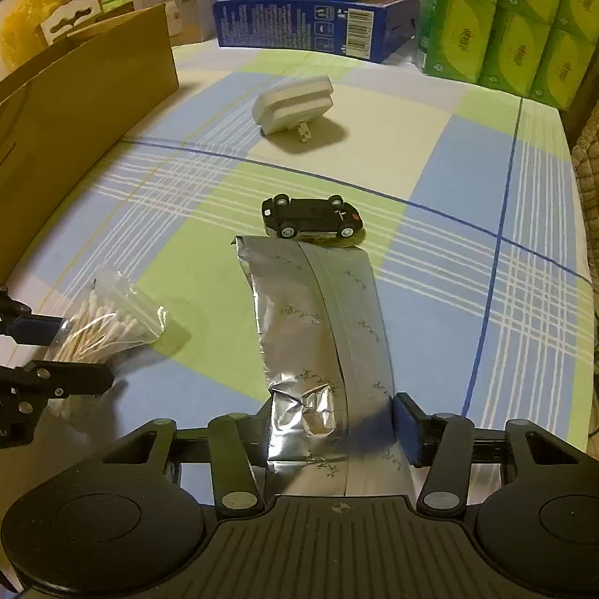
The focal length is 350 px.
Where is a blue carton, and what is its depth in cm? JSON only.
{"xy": [304, 23], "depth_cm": 34.6}
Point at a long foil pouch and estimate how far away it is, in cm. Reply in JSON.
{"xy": [322, 332], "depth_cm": 12.4}
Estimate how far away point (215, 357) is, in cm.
18.6
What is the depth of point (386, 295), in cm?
21.0
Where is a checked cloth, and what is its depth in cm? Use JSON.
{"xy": [456, 152], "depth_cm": 28.6}
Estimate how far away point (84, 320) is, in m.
0.165
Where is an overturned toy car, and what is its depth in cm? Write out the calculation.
Pixel: (312, 217)
Opposite edges: (262, 216), (360, 216)
Size in the image = 360 - 262 = 98 px
Actual size: about 6.4 cm
Depth = focal length * actual size / size in the image = 350 * 6.4 / 98 = 22.9 cm
